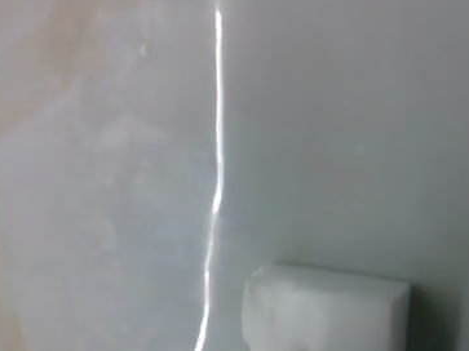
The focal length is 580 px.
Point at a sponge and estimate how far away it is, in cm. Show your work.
Location: (323, 316)
Edge pixels: (243, 311), (404, 334)
Size in pixels = √((404 − 243)² + (334 − 311)²) = 163 px
Physical size ≈ 7.1 cm
Depth = focal length × physical size / size in pixels = 580 × 7.1 / 163 = 25.3 cm
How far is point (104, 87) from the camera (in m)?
0.294
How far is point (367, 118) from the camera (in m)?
0.248
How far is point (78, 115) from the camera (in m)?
0.302
